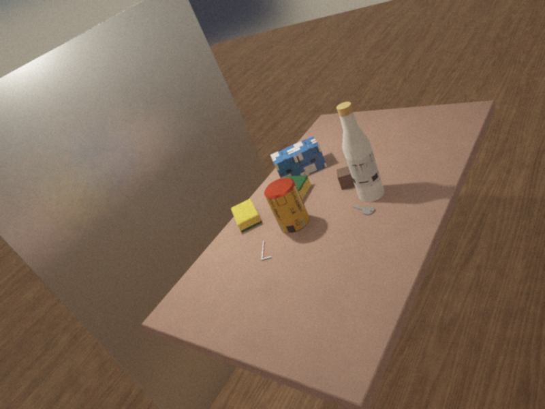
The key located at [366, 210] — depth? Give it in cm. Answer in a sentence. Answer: From the viewpoint of this photo, the key located at [366, 210] is 98.3cm away.
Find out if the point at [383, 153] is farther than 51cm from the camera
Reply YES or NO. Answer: YES
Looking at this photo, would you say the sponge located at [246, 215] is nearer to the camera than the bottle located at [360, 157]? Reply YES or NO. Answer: NO
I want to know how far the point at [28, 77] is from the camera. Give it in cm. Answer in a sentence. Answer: The point at [28, 77] appears at a camera distance of 109.7cm.
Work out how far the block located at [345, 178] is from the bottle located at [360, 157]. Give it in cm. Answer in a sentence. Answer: In the real scene, the block located at [345, 178] and the bottle located at [360, 157] are separated by 13.0cm, point to point.
